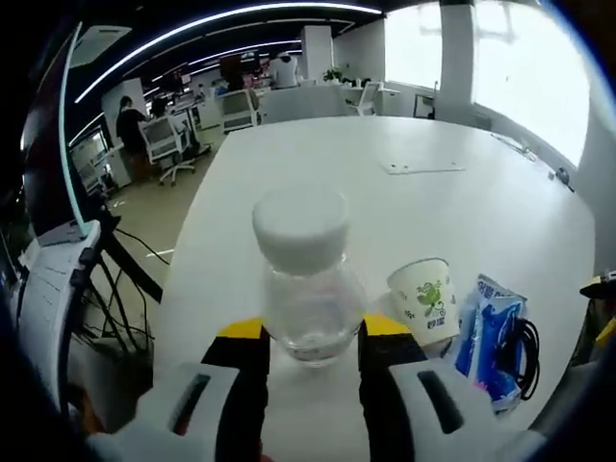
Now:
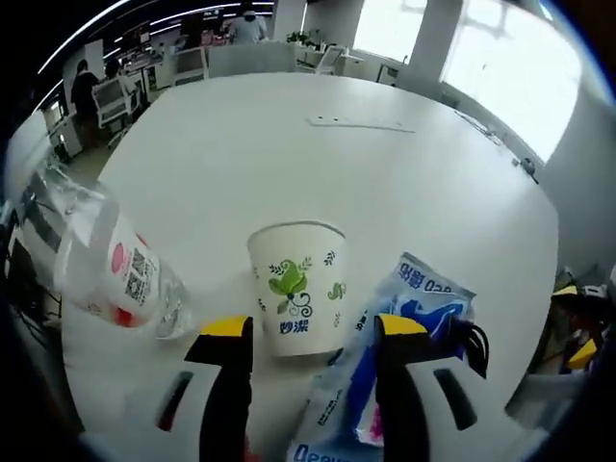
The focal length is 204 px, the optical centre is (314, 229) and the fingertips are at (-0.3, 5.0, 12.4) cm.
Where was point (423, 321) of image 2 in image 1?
[496, 318]
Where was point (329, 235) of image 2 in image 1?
[442, 265]
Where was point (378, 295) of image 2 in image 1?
[468, 304]
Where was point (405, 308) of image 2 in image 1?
[485, 311]
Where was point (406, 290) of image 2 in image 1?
[483, 299]
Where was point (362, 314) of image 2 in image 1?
[459, 317]
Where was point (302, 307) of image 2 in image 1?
[440, 310]
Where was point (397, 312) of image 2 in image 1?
[480, 315]
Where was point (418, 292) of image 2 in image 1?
[491, 299]
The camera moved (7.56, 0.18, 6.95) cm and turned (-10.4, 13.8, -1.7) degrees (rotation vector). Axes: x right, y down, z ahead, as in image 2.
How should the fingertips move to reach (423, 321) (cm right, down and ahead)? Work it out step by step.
Same point in image 1: (496, 318)
Lens distortion: too large to triangulate
Depth by eye ≈ 13.3 cm
Right of the camera ≈ 8.7 cm
Down from the camera ≈ 7.4 cm
From the fingertips = (right, down, depth) − fingertips = (8.7, 7.4, 13.3) − (-0.3, 5.0, 12.4) = (9.0, 2.4, 0.9) cm
Would closing now pinch that exact spot? no
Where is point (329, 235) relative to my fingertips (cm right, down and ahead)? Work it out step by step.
Same point in image 1: (442, 265)
Lens distortion: too large to triangulate
Depth by eye ≈ 13.2 cm
Right of the camera = (x − centre x) × depth ÷ focal length = (329 − 314) × 13.2 ÷ 204 = 1.0 cm
Down from the camera = (y − centre y) × depth ÷ focal length = (235 − 229) × 13.2 ÷ 204 = 0.4 cm
From the fingertips = (right, down, depth) − fingertips = (1.0, 0.4, 13.2) − (-0.3, 5.0, 12.4) = (1.3, -4.6, 0.8) cm
Would closing now pinch that exact spot? no
